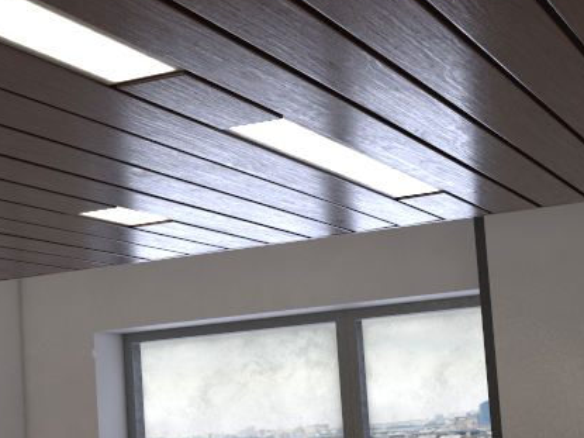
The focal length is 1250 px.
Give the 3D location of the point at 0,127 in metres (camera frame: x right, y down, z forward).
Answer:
(-0.81, -0.25, 3.49)

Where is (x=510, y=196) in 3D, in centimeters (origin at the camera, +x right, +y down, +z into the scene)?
(89, -9, 511)

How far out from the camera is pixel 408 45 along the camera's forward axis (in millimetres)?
2982

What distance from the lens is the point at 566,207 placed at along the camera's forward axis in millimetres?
6752

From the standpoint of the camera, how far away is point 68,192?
443cm

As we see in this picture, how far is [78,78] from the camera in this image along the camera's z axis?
3.07m

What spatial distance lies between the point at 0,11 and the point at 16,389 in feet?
21.4

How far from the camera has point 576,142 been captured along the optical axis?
13.7ft

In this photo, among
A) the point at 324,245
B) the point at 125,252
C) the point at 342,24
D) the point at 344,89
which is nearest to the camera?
the point at 342,24

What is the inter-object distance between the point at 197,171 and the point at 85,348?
4.72 meters

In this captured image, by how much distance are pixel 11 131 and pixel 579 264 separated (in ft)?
12.9

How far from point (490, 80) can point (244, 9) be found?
94 cm

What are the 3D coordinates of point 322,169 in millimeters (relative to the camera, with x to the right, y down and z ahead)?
(109, -171, 4390)

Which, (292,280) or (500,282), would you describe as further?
(292,280)

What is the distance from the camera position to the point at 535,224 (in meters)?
6.81

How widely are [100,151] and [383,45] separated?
1203 mm

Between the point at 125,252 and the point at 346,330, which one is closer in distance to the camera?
the point at 125,252

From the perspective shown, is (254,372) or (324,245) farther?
(254,372)

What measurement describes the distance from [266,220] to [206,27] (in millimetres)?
2598

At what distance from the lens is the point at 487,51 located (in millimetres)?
3073

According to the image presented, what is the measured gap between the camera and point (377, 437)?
8160mm

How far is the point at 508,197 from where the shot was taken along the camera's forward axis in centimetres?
515

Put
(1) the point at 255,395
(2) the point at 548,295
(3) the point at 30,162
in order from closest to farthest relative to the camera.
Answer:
(3) the point at 30,162, (2) the point at 548,295, (1) the point at 255,395
